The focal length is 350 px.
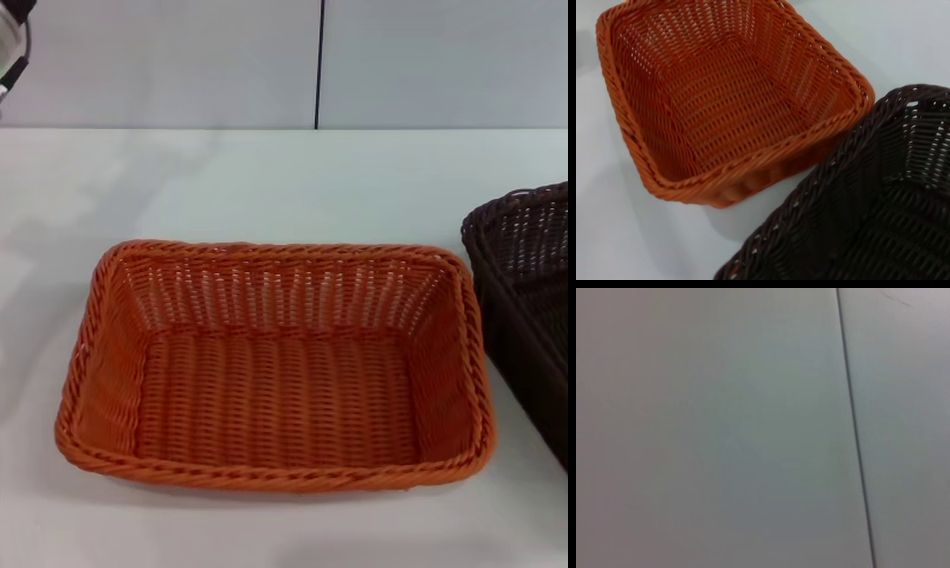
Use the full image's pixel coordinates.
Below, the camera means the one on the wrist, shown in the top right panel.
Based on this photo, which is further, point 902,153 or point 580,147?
point 580,147

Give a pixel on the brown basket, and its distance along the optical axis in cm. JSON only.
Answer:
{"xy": [868, 215], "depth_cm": 30.4}

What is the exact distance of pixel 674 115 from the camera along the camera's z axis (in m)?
0.411

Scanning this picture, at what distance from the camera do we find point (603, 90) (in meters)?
0.474

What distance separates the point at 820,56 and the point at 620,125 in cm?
19.5

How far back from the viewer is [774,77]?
42.8cm

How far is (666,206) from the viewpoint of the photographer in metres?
0.354

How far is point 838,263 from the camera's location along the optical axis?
28.5 centimetres

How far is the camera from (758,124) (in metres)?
0.392

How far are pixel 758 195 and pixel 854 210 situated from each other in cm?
10.2

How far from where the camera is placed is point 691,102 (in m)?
0.423

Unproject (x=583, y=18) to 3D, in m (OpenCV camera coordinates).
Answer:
(-0.303, -0.202, 0.591)

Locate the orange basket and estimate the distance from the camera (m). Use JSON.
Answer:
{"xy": [722, 99], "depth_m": 0.419}

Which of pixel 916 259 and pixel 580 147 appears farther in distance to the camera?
pixel 580 147

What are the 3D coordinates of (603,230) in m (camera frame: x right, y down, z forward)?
(-0.159, 0.087, 0.348)

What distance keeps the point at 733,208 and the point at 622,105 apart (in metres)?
0.140

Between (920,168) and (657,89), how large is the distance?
30.8 cm

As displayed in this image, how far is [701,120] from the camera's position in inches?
15.97
